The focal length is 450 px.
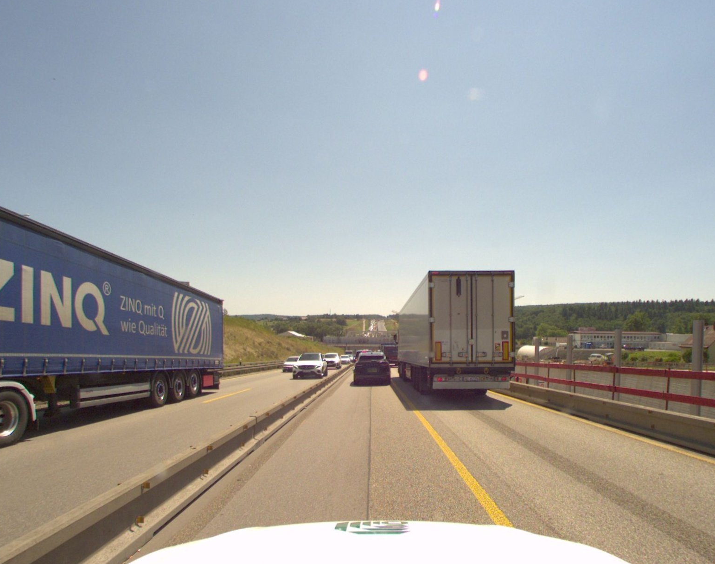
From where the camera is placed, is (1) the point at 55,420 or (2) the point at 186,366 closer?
(1) the point at 55,420

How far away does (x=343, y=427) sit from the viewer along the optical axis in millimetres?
8864

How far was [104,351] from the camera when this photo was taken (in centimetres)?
1040

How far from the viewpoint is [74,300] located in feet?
31.2

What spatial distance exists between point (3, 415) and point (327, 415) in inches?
245

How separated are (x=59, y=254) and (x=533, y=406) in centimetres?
1191

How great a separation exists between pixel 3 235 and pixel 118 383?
21.6 feet

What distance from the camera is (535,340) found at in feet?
96.9

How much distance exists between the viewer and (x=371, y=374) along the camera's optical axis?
20.4 m

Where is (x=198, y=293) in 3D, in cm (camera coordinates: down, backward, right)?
(48, -1652, -570)

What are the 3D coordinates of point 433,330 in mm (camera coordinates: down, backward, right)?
(1422, -12877, 2222)

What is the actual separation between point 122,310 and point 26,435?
411 centimetres

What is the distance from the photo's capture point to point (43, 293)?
28.4 ft

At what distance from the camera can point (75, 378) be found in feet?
33.0

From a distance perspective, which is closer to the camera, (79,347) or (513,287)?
(79,347)

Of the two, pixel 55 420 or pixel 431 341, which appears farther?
pixel 431 341

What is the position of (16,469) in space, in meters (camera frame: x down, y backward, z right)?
(2.50, -5.84, -4.57)

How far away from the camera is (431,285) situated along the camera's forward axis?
13300 millimetres

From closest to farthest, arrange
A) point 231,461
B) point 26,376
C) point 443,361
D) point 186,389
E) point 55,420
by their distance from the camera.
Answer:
point 231,461 < point 26,376 < point 55,420 < point 443,361 < point 186,389

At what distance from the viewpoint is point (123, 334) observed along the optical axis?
11324 mm

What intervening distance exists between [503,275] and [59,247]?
1104cm

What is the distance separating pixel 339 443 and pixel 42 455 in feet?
15.2

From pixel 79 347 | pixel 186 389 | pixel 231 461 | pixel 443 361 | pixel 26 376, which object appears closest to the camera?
pixel 231 461
